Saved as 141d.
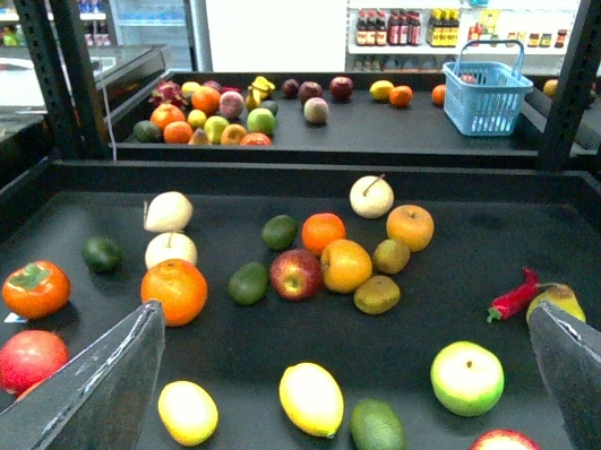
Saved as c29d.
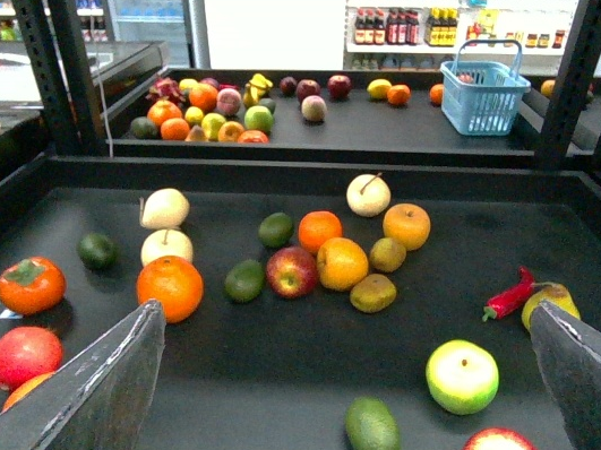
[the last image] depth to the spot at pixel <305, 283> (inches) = 27.5
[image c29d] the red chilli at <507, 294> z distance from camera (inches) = 27.2
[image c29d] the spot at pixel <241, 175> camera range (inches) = 39.4
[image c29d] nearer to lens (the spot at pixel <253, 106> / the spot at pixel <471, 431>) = spot at pixel <471, 431>
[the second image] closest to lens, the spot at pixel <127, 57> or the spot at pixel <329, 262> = spot at pixel <329, 262>
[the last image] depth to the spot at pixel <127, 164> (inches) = 39.6
